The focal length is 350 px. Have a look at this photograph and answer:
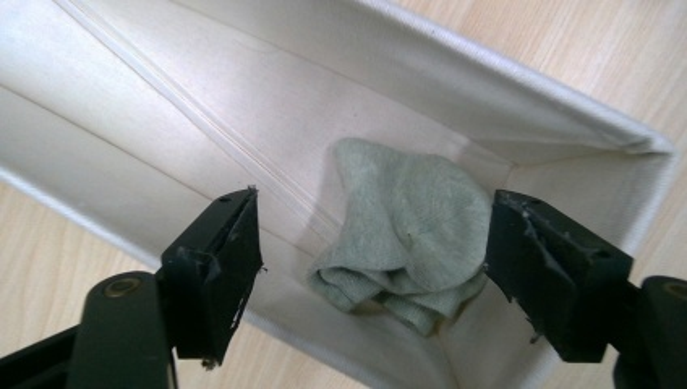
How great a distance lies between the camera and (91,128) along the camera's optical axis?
217 millimetres

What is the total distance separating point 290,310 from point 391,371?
3.9cm

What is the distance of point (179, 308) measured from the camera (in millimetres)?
69

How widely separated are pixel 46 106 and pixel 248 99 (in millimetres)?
134

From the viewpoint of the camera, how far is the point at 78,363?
49 mm

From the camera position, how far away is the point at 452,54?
4.06 inches

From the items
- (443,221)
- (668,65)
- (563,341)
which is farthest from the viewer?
(668,65)

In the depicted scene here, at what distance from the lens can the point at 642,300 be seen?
0.207 ft

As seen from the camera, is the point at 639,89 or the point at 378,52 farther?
the point at 639,89

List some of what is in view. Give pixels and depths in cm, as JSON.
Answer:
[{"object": "white bin", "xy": [519, 104], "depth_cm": 11.1}]

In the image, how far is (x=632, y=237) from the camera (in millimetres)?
90

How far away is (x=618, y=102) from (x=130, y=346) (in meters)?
0.237

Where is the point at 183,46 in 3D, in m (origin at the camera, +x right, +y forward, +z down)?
(-0.096, 0.210, -0.089)

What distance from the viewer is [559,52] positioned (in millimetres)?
192

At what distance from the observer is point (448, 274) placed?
0.139m

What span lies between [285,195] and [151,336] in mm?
151

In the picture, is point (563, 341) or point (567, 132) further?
point (567, 132)

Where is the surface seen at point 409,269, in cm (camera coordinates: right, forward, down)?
(2.7, 14.3, 3.1)
